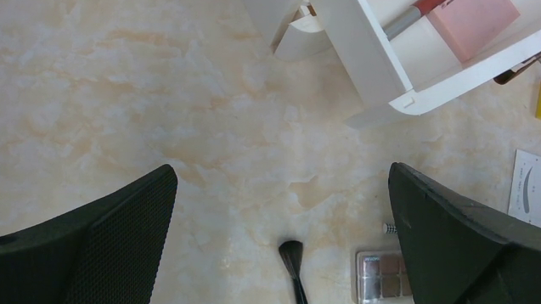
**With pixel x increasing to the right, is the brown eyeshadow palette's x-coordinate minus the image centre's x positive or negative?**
Positive.

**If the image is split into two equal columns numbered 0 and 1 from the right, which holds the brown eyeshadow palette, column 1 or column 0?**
Column 0.

